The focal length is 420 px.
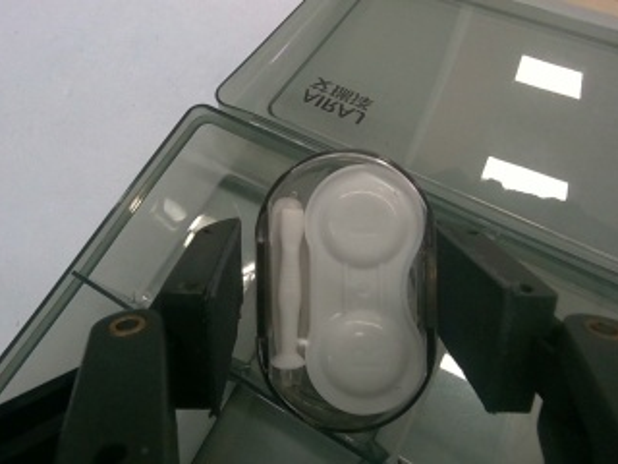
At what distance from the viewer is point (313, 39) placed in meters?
0.18

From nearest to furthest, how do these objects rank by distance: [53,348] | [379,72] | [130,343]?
[130,343] < [53,348] < [379,72]

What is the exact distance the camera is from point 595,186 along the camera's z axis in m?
0.16

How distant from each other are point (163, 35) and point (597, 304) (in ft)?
0.71

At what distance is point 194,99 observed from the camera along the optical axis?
7.35 inches

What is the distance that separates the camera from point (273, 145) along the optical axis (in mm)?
142

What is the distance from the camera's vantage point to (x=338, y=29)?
0.19 metres

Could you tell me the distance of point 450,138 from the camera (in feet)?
0.55

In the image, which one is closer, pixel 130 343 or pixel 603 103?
pixel 130 343

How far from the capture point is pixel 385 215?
0.08 meters

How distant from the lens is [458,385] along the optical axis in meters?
0.14

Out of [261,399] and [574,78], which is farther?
[574,78]

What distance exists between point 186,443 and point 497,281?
106 millimetres

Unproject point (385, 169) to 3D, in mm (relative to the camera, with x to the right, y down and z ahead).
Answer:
(15, -13, 84)

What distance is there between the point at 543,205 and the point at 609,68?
7.5 centimetres

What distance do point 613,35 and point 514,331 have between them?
0.606ft

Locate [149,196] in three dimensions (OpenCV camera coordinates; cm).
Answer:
(-5.2, -1.2, 13.4)

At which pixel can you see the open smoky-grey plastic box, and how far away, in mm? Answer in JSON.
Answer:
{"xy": [149, 240], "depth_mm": 151}
